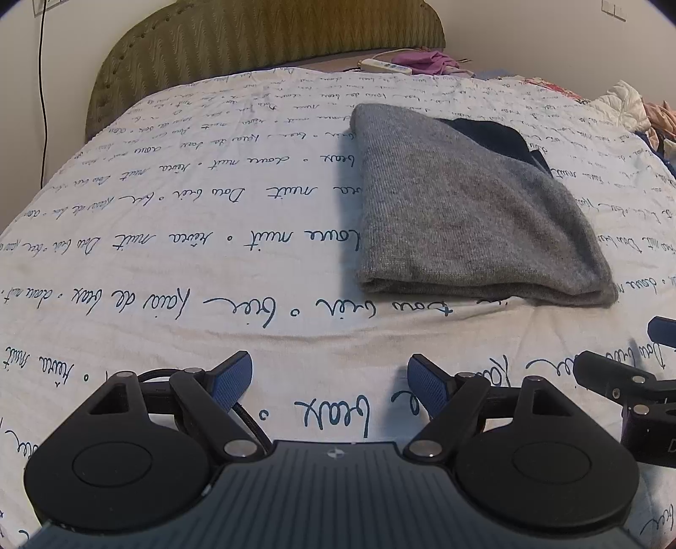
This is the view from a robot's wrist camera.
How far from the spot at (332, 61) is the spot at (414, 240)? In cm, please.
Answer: About 122 cm
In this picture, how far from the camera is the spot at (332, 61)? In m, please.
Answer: About 1.03 m
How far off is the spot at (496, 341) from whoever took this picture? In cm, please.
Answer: About 16 cm
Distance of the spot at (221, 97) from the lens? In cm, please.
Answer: About 51 cm
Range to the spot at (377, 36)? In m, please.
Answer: About 1.18 m
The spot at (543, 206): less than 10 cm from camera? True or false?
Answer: False
